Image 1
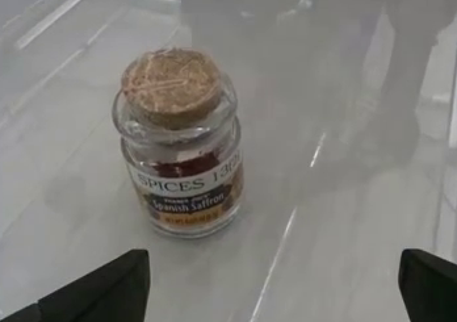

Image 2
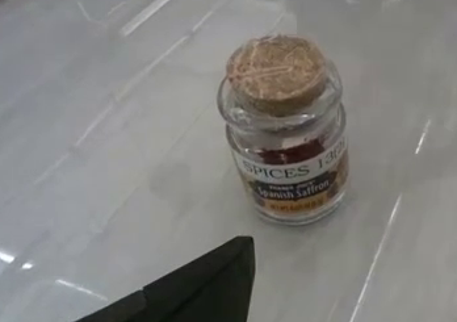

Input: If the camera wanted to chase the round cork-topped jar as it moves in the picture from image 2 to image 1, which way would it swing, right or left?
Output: left
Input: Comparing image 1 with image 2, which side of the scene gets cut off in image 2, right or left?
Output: right
